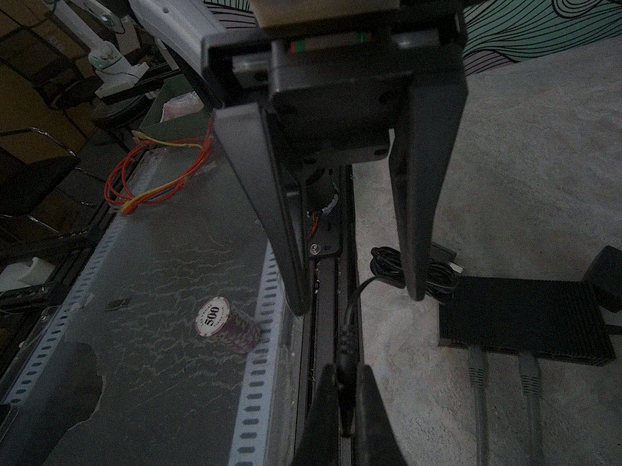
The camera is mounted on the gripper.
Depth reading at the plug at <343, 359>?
Around 9.3 cm.
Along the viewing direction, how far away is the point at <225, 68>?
Around 10.7 cm.
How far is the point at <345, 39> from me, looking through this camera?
Around 9.1 cm.
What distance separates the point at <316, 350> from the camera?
Around 30.9 cm.
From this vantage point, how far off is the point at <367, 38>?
Around 9.0 cm.
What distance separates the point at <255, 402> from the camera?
Around 30.2 cm.
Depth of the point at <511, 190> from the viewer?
Around 32.6 cm.
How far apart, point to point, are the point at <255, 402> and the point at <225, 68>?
Around 30.6 cm.
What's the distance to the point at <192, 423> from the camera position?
Around 31.7 cm.
